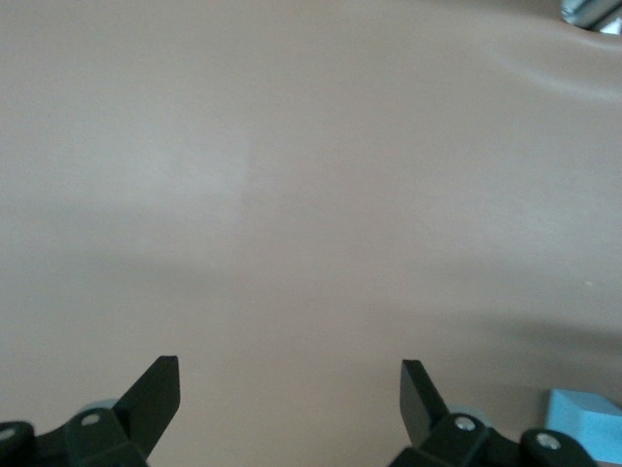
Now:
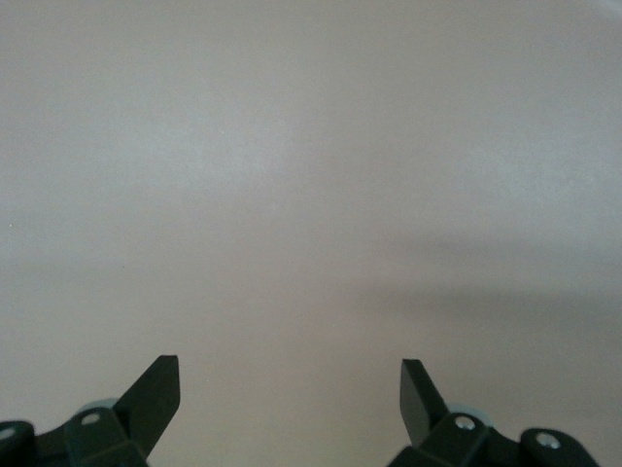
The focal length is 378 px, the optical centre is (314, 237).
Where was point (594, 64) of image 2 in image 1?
[482, 115]
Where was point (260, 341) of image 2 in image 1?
[111, 380]
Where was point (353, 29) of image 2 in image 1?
[230, 58]
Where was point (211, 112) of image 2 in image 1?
[80, 132]
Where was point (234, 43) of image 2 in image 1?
[109, 64]
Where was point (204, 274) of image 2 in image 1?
[59, 302]
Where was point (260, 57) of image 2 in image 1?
[134, 81]
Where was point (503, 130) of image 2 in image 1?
[382, 177]
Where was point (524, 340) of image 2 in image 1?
[395, 410]
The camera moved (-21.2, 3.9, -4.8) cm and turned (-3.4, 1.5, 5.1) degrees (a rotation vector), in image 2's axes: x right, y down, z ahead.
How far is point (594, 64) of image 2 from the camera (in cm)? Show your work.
Match in image 1: (482, 115)
Lens distortion: small
With the camera's turn undone = (482, 115) rotated by (3.4, -1.5, -5.1) degrees = (461, 77)
Disparity in x = 461 - 594 = -133 px
Pixels from centre = 461 - 314 = 147 px
Depth = (focal length * move right - pixels from centre * move ahead) / disparity = (378 * (-21.2) - 147 * (-4.8)) / (-133) = (-8013.6 - (-705.6)) / (-133) = -7308 / (-133) = 54.9 cm
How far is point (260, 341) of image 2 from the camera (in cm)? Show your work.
Match in image 1: (111, 380)
Lens distortion: small
With the camera's turn undone = (111, 380) rotated by (3.4, -1.5, -5.1) degrees = (115, 374)
Disparity in x = 115 - 260 = -145 px
Pixels from centre = 115 - 314 = -199 px
Depth = (focal length * move right - pixels from centre * move ahead) / disparity = (378 * (-21.2) - (-199) * (-4.8)) / (-145) = (-8013.6 - 955.2) / (-145) = -8968.8 / (-145) = 61.9 cm
